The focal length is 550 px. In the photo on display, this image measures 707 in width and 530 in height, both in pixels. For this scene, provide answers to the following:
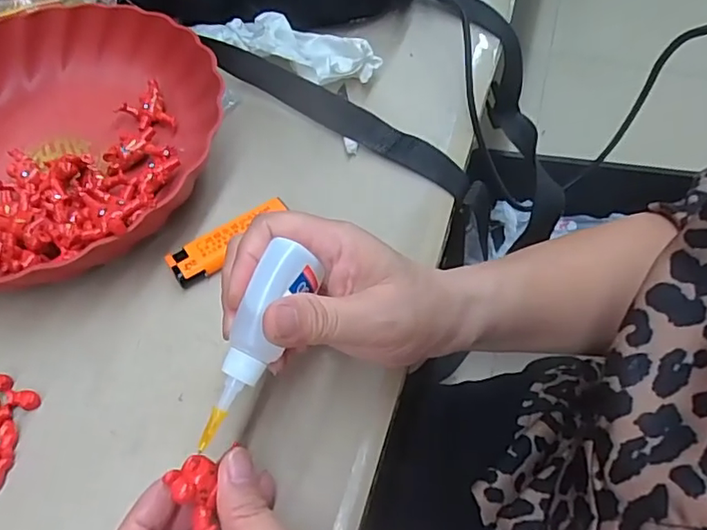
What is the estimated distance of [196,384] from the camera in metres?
0.289

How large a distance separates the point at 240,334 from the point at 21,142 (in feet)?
1.010

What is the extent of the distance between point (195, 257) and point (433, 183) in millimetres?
166

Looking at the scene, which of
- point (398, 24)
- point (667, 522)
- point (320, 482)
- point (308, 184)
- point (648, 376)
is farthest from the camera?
point (398, 24)

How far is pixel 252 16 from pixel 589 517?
0.429 m

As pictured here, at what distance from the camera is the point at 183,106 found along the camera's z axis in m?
0.394

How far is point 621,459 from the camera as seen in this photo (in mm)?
229

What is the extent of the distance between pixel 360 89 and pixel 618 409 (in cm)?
29.0

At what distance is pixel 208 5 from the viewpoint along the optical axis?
0.449 m

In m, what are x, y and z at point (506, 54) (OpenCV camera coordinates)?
(0.135, -0.189, 0.493)

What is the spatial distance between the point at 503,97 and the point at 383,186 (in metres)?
0.212

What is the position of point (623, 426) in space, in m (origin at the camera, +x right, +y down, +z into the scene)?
(0.106, 0.063, 0.236)

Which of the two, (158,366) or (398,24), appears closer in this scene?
(158,366)

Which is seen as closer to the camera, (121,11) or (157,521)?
(157,521)

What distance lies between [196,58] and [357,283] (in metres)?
0.232

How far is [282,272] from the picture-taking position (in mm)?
232

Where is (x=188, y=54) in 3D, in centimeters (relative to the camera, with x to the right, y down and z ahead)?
(-12.1, -15.5, 38.2)

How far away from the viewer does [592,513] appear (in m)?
0.237

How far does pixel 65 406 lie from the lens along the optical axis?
0.282 m

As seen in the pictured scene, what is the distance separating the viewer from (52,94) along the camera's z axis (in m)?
0.418

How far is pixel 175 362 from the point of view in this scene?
0.974 feet

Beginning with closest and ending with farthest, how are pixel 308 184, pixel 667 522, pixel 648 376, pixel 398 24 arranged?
pixel 667 522, pixel 648 376, pixel 308 184, pixel 398 24
